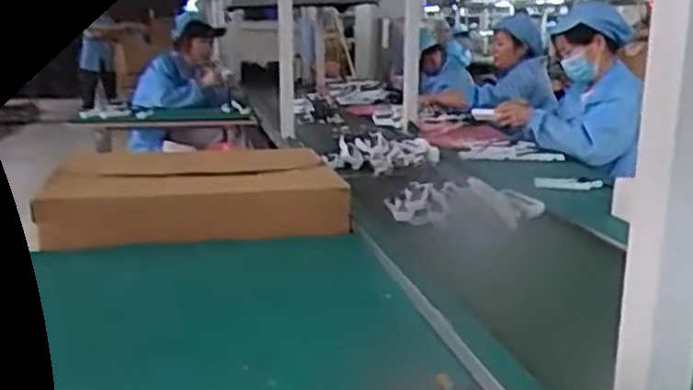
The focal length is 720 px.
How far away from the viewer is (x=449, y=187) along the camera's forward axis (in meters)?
1.43

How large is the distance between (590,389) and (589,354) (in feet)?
0.20

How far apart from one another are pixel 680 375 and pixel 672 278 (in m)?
0.08

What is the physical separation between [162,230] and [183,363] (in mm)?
415

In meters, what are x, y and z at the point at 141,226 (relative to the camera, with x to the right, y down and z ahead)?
(-0.364, 0.056, 1.268)

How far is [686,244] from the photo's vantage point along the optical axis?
50.0 centimetres

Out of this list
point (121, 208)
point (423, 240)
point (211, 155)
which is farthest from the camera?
point (211, 155)

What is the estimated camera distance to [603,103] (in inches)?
75.04

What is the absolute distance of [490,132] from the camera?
2.00m

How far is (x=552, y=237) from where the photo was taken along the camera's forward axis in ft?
4.45

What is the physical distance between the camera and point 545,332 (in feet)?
4.31

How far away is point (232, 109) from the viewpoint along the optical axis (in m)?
2.61

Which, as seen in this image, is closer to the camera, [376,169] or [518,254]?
[518,254]

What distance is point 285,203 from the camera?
1.32 m

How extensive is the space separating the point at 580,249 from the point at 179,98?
1768mm

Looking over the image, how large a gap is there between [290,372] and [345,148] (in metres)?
0.92

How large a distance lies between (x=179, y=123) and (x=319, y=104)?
51.9cm

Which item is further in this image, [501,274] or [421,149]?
[421,149]

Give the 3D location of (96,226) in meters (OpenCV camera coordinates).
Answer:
(-0.439, 0.056, 1.253)

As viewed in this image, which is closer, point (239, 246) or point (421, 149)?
point (239, 246)

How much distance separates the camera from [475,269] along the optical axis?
4.519ft

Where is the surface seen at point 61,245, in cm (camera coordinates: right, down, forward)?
(-49.6, 8.7, 124.4)

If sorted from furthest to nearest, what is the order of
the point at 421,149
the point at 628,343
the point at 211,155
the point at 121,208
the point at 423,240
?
the point at 421,149
the point at 211,155
the point at 423,240
the point at 121,208
the point at 628,343
